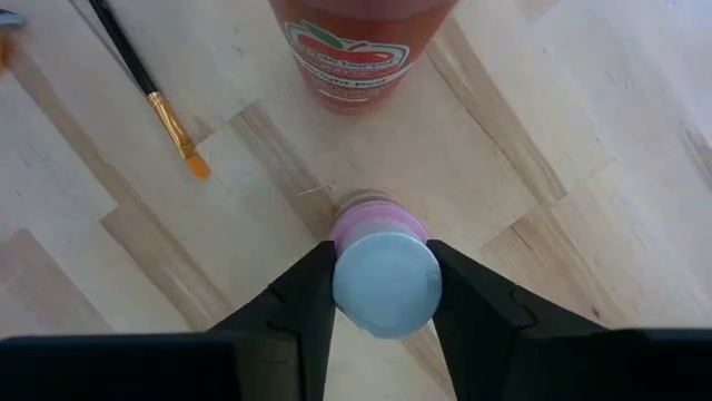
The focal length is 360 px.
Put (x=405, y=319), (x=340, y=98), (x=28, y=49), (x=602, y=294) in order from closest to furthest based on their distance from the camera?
(x=405, y=319) → (x=340, y=98) → (x=28, y=49) → (x=602, y=294)

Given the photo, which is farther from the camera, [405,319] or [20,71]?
[20,71]

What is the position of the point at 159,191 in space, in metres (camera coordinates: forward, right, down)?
(0.181, -0.097, -0.003)

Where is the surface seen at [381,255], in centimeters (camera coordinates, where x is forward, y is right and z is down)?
(8.5, 0.6, 1.4)

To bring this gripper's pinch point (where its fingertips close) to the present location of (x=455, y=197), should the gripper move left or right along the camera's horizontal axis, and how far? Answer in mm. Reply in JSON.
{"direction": "right", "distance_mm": 42}

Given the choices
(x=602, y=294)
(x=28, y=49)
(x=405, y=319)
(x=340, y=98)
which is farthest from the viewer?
(x=602, y=294)

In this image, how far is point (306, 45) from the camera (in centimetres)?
8.2

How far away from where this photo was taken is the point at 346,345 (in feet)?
0.630

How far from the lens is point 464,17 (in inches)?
7.03

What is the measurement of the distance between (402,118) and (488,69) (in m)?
0.050

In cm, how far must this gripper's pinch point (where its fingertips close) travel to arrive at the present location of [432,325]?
10.2

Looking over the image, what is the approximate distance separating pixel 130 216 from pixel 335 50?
15.5 centimetres

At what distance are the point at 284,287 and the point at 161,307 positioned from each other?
0.477ft

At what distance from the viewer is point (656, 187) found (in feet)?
0.625

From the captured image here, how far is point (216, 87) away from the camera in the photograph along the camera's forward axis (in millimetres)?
177

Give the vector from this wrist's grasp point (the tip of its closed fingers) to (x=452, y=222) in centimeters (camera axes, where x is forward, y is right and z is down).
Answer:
(7.9, 4.0, -0.6)

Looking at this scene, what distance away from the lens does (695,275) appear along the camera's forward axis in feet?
0.643

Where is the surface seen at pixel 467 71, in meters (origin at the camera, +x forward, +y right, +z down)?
(0.181, 0.057, -0.063)

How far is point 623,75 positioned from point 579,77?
2.3 cm

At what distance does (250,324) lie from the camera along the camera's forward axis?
6.0 cm

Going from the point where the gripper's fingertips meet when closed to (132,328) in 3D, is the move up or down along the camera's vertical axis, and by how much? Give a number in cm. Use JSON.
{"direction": "down", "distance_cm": 4.9}

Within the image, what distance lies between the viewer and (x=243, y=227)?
0.604ft

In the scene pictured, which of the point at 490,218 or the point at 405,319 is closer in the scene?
the point at 405,319

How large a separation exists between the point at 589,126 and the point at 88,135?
0.253m

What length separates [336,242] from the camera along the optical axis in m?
0.104

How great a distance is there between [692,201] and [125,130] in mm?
296

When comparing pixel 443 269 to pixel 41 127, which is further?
pixel 41 127
